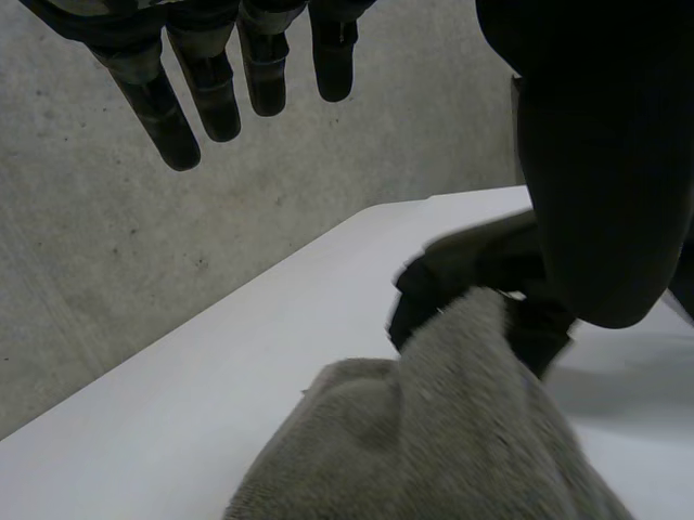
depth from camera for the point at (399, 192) 1.124 m
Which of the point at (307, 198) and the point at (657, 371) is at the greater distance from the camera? the point at (307, 198)
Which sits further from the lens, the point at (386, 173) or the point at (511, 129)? the point at (511, 129)
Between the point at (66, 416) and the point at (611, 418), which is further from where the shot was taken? the point at (66, 416)
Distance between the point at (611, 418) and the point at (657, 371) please 0.058 m
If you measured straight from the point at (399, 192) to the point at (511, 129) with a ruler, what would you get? 0.767 m
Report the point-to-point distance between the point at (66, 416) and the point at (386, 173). 0.828 m
